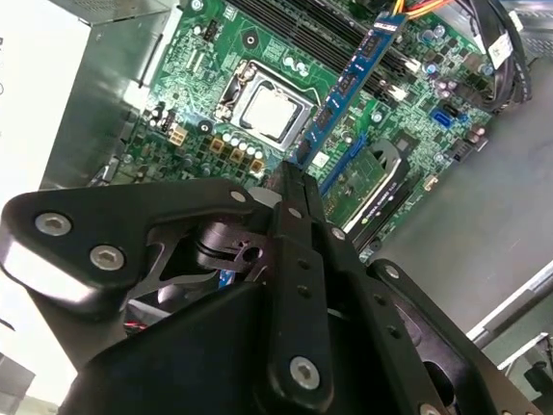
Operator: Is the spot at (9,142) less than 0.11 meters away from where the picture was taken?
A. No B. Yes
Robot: A. No
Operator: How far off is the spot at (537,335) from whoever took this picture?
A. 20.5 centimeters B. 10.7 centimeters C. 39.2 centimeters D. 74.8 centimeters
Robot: A. 20.5 centimeters
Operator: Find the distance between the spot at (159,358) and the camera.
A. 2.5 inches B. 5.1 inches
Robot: A. 2.5 inches
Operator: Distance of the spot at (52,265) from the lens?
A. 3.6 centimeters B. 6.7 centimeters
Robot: B. 6.7 centimeters
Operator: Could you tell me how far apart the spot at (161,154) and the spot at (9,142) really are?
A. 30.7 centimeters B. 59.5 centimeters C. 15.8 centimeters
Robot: C. 15.8 centimeters
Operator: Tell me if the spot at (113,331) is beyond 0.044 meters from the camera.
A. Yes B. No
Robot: A. Yes
